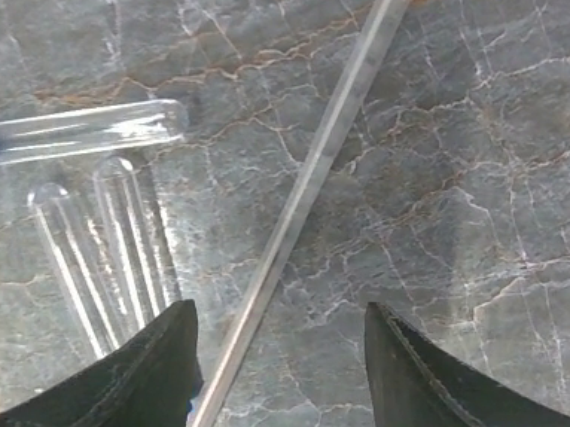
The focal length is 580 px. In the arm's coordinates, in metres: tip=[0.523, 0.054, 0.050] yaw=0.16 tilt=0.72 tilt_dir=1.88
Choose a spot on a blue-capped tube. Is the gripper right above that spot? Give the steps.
Blue-capped tube: at (52, 134)
Where the gripper would land: (295, 281)
Error right in the image ~ -0.076 m
Error up in the image ~ 0.046 m
Image right, in the arm's axes = (cos(yaw), sin(yaw)) = (cos(0.16), sin(0.16)) = (0.987, 0.159)
Image up, in the arm's axes = (-sin(yaw), cos(yaw)) = (-0.159, 0.987)
Move = error right * image right + error up * image up = -0.076 * (0.987, 0.159) + 0.046 * (-0.159, 0.987) = (-0.082, 0.033) m
Target = tip + move = (0.523, 0.054) + (-0.082, 0.033) = (0.441, 0.087) m
Distance to move = sqrt((-0.082)**2 + 0.033**2) = 0.088 m
Lined up (within 0.02 m)? 0.088 >= 0.02, so no
